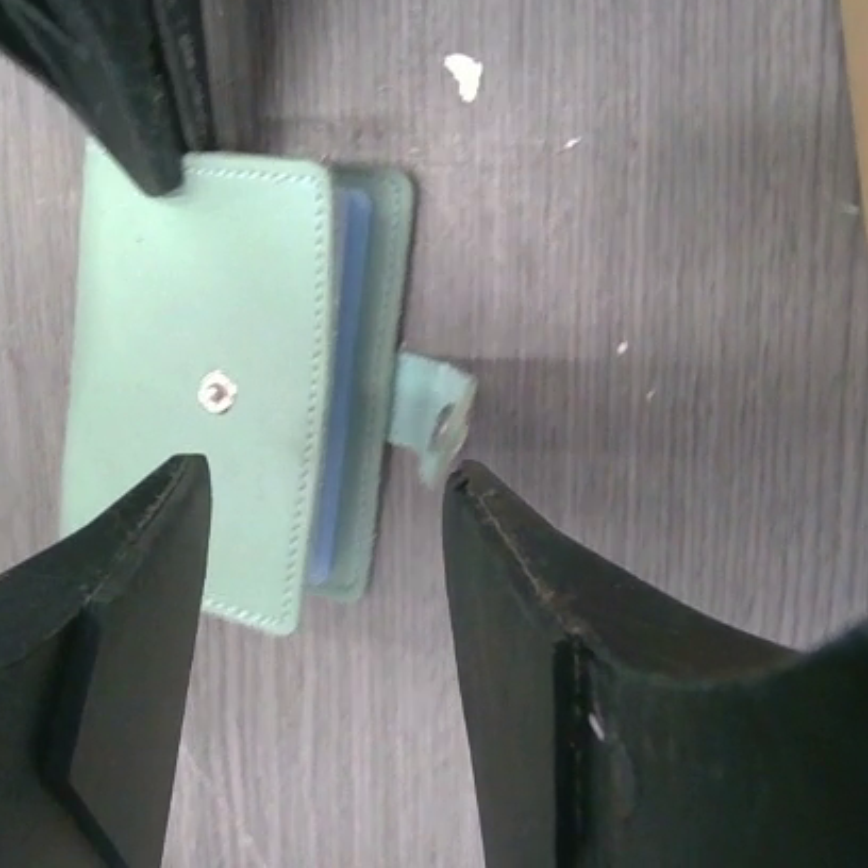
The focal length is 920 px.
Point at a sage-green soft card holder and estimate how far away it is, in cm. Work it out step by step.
Position in the image: (207, 260)
Opposite edges: (252, 627), (288, 160)
Size in the image = √((288 - 252)² + (627 - 160)²) = 468 px
True size ≈ 10.1 cm
Depth = focal length × true size / size in the image = 920 × 10.1 / 468 = 19.9 cm
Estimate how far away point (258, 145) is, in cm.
21.6
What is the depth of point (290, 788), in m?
0.24
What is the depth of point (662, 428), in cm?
19.8
